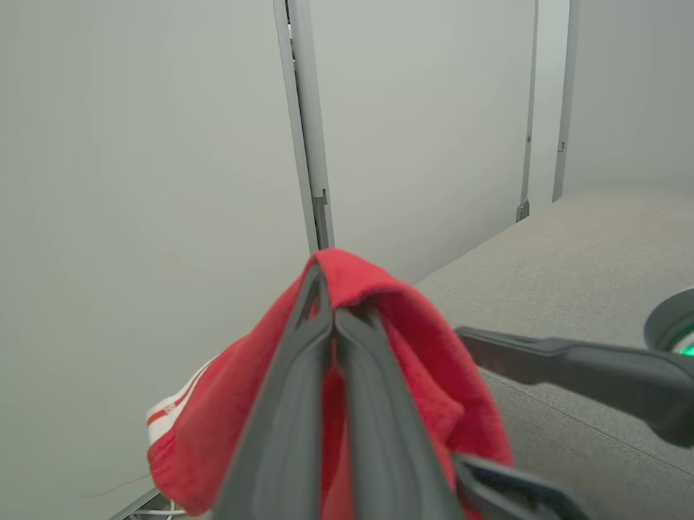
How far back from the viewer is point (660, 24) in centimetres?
97.2

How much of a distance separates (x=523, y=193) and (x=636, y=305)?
1.134m

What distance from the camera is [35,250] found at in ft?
1.451

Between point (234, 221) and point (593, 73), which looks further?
point (593, 73)

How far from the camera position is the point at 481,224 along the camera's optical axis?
4.290ft

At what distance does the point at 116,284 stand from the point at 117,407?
0.207m

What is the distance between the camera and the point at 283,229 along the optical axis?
712mm

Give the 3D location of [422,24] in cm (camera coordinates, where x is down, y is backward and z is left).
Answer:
(-58.0, -84.2, -18.7)

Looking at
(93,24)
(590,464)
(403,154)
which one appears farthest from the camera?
(403,154)

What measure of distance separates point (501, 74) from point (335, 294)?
1344mm

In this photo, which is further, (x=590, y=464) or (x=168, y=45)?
(x=168, y=45)

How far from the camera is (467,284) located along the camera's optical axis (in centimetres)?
60.7

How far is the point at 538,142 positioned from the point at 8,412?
1679mm

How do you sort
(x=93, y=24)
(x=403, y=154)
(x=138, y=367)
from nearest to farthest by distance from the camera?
(x=93, y=24) → (x=138, y=367) → (x=403, y=154)

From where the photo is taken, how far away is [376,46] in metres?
0.762

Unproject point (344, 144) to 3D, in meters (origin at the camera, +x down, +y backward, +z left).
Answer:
(-0.253, -0.767, 0.004)

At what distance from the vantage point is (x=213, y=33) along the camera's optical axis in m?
0.533

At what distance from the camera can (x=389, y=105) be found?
832mm

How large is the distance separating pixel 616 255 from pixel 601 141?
83.4 centimetres

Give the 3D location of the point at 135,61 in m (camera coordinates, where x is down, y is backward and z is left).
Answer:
(-0.278, -0.470, 0.294)

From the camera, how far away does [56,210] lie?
17.63 inches

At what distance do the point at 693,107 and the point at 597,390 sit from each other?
4.558ft

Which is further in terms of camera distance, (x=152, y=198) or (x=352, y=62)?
(x=352, y=62)
